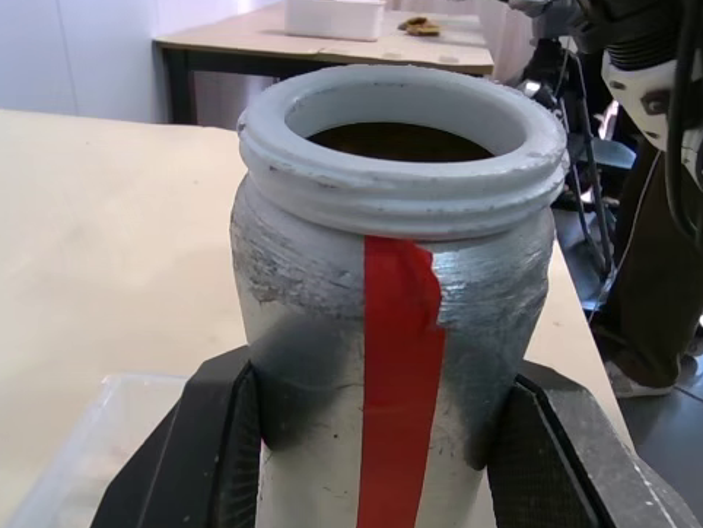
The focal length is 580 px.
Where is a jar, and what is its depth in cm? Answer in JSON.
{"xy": [391, 276], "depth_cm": 6.4}
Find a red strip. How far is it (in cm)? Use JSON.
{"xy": [404, 339], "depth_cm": 6.7}
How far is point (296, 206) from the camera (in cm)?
6.4
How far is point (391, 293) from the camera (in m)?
0.065
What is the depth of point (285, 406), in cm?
8.1
